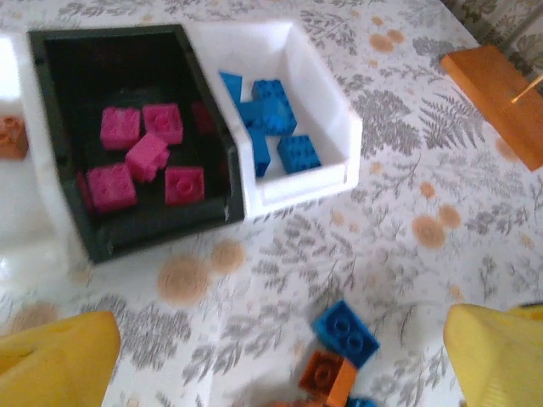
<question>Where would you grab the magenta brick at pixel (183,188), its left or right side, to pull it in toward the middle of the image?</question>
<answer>right</answer>
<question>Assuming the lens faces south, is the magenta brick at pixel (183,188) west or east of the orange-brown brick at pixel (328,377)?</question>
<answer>east</answer>
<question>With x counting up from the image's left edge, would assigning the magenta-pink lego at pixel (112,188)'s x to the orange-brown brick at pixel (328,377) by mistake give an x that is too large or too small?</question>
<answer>too small</answer>
